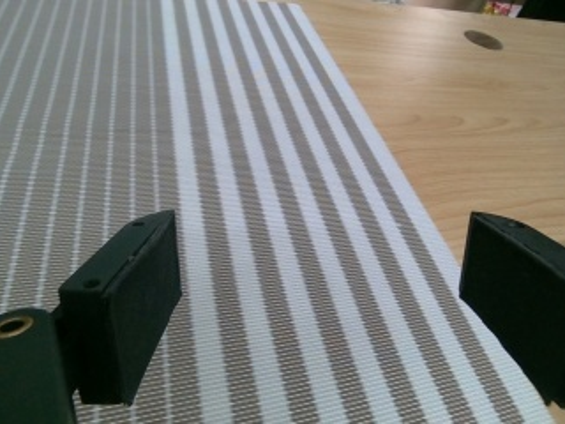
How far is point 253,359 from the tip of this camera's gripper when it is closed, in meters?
0.08

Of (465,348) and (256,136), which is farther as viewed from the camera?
(256,136)

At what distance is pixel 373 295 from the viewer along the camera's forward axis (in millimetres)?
195

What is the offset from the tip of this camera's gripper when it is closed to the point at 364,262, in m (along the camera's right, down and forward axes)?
(0.033, 0.020, 0.095)

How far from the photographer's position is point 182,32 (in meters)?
0.34

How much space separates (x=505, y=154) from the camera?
0.30m

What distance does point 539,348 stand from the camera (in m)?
0.07

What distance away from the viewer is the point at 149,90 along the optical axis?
0.28m

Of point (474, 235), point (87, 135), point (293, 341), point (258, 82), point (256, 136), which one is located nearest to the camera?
point (474, 235)

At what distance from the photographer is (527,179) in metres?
0.29

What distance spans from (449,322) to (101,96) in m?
0.26

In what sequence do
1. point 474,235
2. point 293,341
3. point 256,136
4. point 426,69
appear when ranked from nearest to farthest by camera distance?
point 474,235, point 293,341, point 256,136, point 426,69

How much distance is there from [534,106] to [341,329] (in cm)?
33.0

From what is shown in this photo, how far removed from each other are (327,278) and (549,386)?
0.13 m

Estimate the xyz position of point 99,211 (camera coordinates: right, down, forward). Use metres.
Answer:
(-0.095, 0.000, 0.200)

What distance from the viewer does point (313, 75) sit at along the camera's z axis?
33.2 cm

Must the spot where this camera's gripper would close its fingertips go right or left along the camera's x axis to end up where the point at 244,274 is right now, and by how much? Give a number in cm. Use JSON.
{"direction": "left", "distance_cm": 3.0}

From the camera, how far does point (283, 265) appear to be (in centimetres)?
19.8

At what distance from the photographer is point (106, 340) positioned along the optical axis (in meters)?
0.07

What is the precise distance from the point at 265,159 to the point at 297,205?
0.04 metres

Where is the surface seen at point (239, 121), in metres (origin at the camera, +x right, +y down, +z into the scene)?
(-0.030, -0.064, 0.270)

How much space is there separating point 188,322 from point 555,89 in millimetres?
448

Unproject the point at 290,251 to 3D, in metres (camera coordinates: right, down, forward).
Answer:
(0.004, 0.021, 0.204)

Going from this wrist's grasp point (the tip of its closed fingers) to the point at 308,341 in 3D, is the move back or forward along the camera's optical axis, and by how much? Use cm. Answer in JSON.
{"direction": "forward", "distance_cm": 6.0}

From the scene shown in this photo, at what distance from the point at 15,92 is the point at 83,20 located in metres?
0.11

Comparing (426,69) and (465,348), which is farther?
(426,69)
